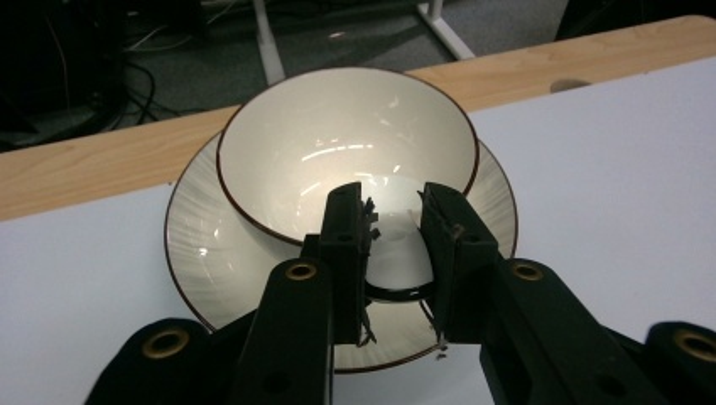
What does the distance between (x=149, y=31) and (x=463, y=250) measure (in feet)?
6.444

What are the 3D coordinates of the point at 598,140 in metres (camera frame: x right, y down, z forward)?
(0.175, -0.045, 0.264)

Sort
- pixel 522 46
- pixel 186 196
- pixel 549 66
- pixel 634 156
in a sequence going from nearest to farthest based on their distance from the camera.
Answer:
pixel 186 196
pixel 634 156
pixel 549 66
pixel 522 46

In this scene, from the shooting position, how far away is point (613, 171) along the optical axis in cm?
24.6

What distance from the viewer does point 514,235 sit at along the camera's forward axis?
0.177 meters

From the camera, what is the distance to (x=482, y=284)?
3.12 inches

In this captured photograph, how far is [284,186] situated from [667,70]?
13.88 inches

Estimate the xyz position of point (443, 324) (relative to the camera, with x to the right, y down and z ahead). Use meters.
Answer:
(0.020, 0.028, 0.084)

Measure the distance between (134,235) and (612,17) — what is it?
144.4cm

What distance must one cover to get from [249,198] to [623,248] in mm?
209

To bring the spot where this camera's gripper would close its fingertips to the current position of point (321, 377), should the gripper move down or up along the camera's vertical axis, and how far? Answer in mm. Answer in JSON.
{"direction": "down", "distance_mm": 16}

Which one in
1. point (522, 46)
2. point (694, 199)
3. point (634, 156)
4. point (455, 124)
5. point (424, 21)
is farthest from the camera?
point (424, 21)

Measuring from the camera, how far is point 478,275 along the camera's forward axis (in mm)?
79

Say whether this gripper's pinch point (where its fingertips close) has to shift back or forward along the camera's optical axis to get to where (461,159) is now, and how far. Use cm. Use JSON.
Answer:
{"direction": "forward", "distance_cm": 5.2}

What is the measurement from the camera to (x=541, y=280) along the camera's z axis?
6.9cm

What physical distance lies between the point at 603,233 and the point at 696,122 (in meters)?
0.151

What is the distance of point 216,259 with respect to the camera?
187mm

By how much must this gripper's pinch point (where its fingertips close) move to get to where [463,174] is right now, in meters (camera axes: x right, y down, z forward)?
(0.036, -0.020, 0.044)

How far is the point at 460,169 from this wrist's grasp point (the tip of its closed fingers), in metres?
0.064

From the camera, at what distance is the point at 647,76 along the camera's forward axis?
0.314m

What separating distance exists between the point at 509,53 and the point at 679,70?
0.144 metres

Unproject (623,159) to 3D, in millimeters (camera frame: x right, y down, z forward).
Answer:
(185, -30, 253)

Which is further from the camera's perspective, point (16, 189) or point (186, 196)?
point (16, 189)

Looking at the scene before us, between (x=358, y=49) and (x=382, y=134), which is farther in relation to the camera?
(x=358, y=49)

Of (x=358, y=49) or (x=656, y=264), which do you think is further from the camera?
(x=358, y=49)

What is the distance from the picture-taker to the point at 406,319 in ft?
0.551

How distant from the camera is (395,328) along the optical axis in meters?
0.165
